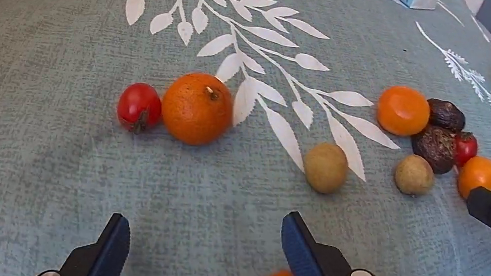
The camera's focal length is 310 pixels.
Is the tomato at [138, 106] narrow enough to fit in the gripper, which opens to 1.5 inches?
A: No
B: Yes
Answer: B
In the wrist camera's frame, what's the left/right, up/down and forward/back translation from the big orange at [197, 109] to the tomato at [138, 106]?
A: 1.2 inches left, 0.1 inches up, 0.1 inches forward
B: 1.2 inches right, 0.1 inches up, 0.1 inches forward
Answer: A
